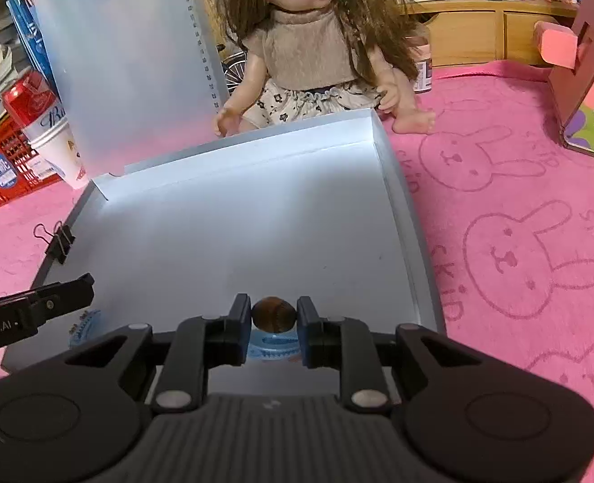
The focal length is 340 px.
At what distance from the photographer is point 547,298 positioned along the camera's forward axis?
0.510 feet

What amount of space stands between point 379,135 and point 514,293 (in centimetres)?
14.8

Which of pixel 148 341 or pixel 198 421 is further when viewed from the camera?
pixel 148 341

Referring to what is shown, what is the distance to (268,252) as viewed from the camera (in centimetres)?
22.7

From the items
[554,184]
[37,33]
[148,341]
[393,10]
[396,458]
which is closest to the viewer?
[396,458]

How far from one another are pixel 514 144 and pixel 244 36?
0.27 meters

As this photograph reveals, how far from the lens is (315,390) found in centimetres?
16.0

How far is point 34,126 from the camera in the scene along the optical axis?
29.9cm

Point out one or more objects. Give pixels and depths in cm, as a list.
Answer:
- pink rabbit-print cloth (524, 215): 19.5 cm
- long-haired doll (313, 39): 26.3 cm

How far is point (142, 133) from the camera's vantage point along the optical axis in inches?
13.49

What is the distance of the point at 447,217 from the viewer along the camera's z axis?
0.21m

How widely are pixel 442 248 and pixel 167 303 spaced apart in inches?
7.35

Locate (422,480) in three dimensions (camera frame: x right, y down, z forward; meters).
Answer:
(0.019, 0.036, 0.038)

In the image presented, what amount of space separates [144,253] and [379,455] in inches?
9.97

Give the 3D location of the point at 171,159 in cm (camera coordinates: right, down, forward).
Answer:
(-11.8, -7.7, 29.6)

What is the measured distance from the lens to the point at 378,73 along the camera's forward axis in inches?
10.20

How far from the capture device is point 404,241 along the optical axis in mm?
199

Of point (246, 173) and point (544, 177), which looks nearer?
point (544, 177)
